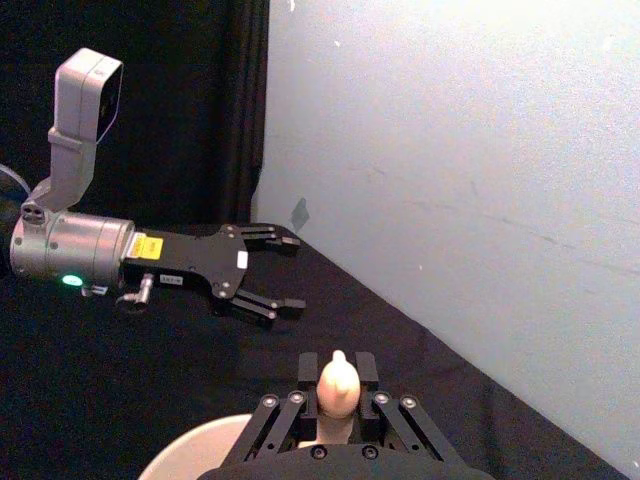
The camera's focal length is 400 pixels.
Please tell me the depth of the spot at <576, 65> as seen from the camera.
Close to 36.8 cm.
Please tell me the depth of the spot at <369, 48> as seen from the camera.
Close to 61.1 cm.
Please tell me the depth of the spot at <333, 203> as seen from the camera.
Close to 72.3 cm.
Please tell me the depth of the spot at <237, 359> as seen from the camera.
Close to 42.9 cm.
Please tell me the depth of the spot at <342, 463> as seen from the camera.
Close to 9.4 cm.
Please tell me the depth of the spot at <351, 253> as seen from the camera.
Close to 68.6 cm.
